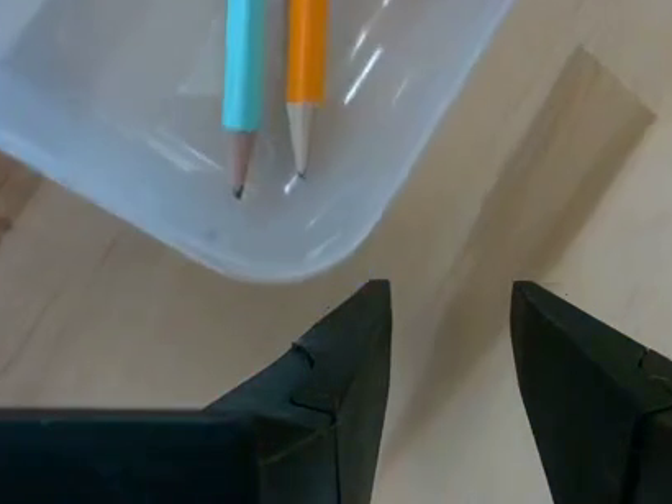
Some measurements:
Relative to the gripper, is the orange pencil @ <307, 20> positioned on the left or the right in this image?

left

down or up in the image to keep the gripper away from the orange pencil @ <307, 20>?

down

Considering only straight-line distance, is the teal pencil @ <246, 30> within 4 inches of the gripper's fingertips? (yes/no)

yes

